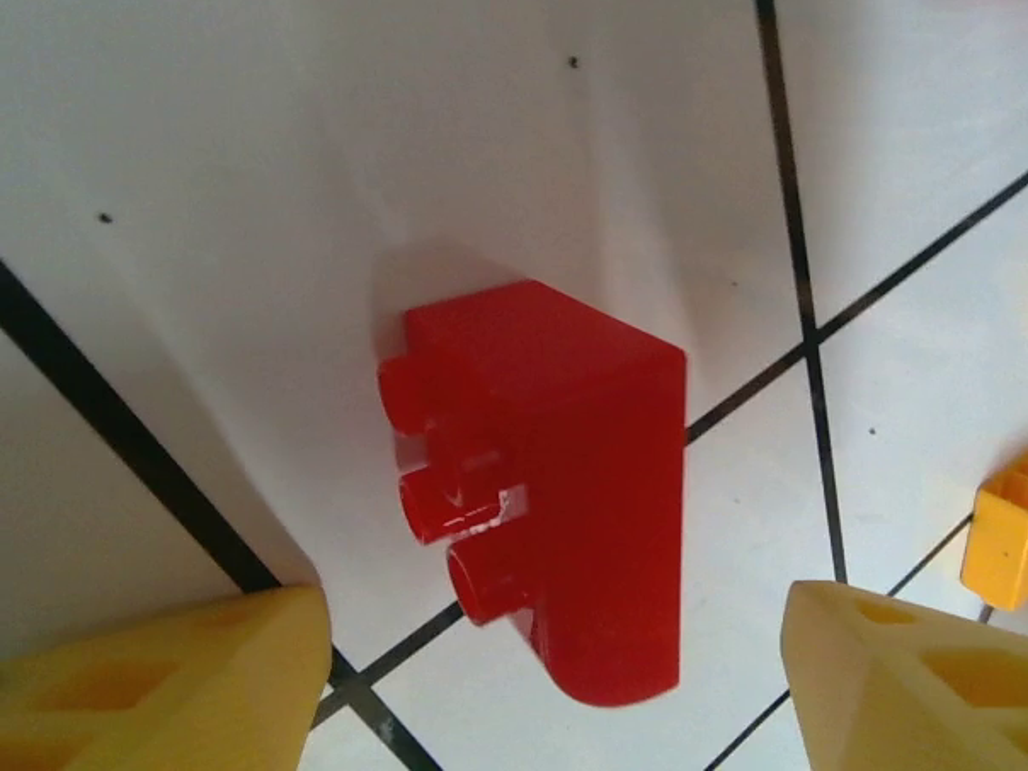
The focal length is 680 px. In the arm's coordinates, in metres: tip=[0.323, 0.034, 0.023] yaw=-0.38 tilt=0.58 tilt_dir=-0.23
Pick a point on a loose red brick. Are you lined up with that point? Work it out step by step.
Loose red brick: at (545, 491)
Going straight down, the gripper lands at: (551, 611)
Gap right in the picture ≈ -0.010 m
Gap up in the picture ≈ 0.031 m
Picture right, in the arm's axes = (cos(yaw), sin(yaw)) = (cos(-0.38), sin(-0.38)) = (0.929, -0.371)
Picture up, in the arm's axes = (-sin(yaw), cos(yaw)) = (0.371, 0.929)
Move = gap right × picture right + gap up × picture up = -0.010 × (0.929, -0.371) + 0.031 × (0.371, 0.929) = (0.002, 0.033) m
New position = tip + move = (0.323, 0.034) + (0.002, 0.033) = (0.325, 0.067) m
Distance to move = √(0.002² + 0.033²) = 0.033 m
Lined up (within 0.02 m)? 0.033 ≥ 0.02, so no
